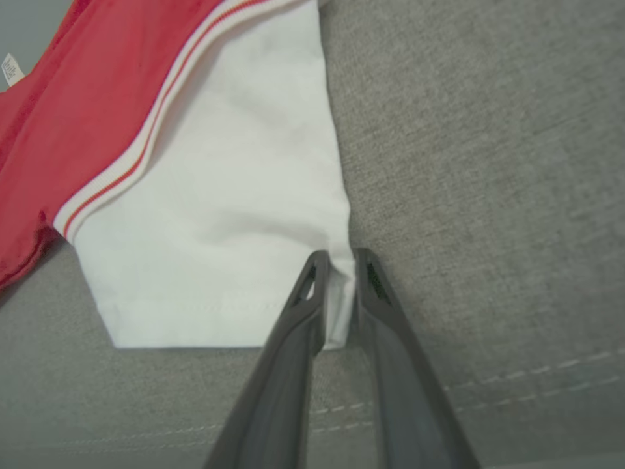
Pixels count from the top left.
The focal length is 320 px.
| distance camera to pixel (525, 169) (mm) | 73 |
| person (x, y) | no person in view |
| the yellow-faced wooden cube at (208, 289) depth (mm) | not in this picture |
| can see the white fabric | 1 |
